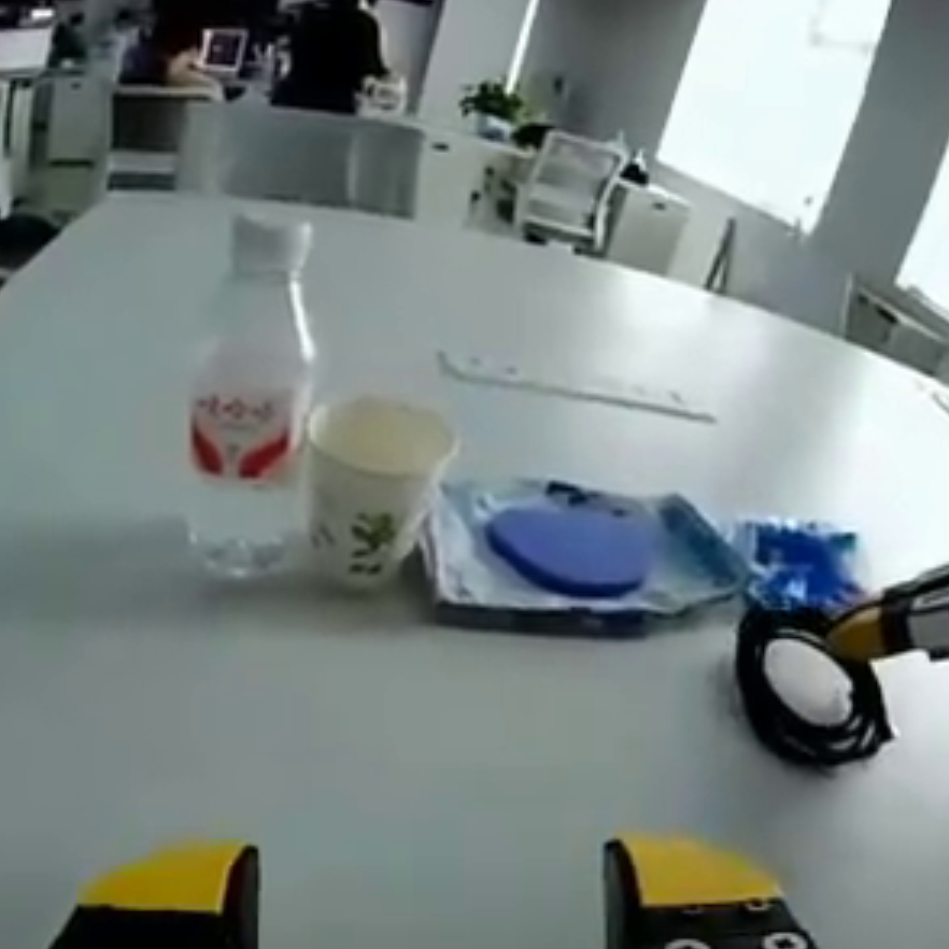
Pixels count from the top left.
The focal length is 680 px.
Edge to edge, the paper cup spans 6.0 centimetres.
From the camera's viewpoint, the farther of the blue sponge and the paper cup is the blue sponge.
End to end, the paper cup spans about 9.3 centimetres.
The depth of the blue tissue pack is 44.8 centimetres.
The distance separating the blue sponge @ (566, 547) and the blue tissue pack @ (795, 566) is roughly 19.4 centimetres.
Of the long flat white strip and the round white table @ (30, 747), the camera is closer to the round white table.
The long flat white strip @ (572, 388) lies at a distance from the round white table of about 53.2 centimetres.
